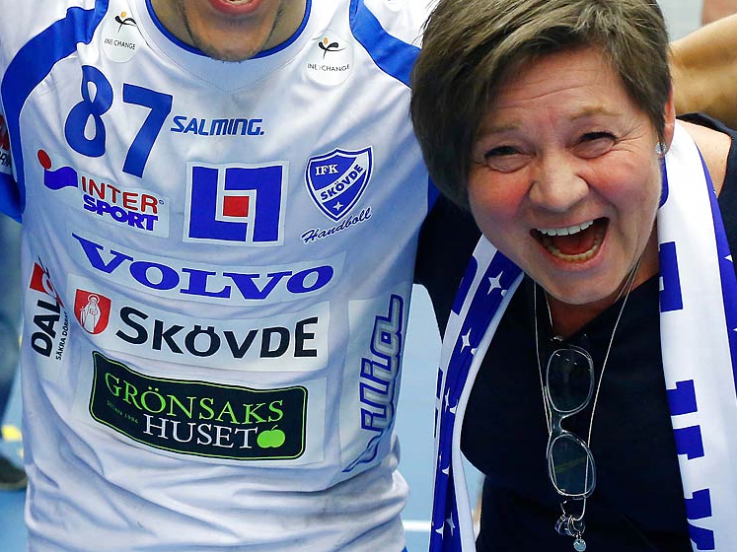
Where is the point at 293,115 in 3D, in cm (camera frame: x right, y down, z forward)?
(-10, -22, 183)

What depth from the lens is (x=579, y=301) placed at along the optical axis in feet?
5.47

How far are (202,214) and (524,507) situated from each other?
561 mm

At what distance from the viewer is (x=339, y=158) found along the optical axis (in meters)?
1.85

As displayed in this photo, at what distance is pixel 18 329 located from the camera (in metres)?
5.45

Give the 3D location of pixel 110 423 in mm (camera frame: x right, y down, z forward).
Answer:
(-362, 208, 1888)

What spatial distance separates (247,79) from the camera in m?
1.81

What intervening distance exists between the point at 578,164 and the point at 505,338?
29 centimetres

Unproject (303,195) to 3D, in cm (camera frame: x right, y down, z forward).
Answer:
(-9, -11, 184)

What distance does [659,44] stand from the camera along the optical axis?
1.64m

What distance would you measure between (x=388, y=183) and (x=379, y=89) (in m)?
0.13

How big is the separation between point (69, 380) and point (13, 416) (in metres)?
4.24

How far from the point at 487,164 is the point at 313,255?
1.09ft

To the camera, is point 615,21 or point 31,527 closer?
point 615,21

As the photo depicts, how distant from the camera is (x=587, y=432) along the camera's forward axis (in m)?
1.70

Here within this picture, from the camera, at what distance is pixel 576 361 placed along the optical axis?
5.64 feet

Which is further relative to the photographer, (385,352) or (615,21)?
(385,352)

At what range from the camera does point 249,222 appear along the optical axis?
72.0 inches

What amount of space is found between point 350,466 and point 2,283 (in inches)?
125

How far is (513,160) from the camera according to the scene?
1608 mm
